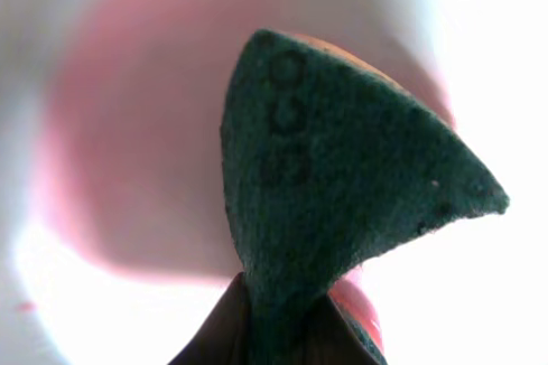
Expressed in the hand's own frame, the displacement to the sponge near 340,187 is 1.4 cm right, 3.7 cm up and 0.9 cm back.
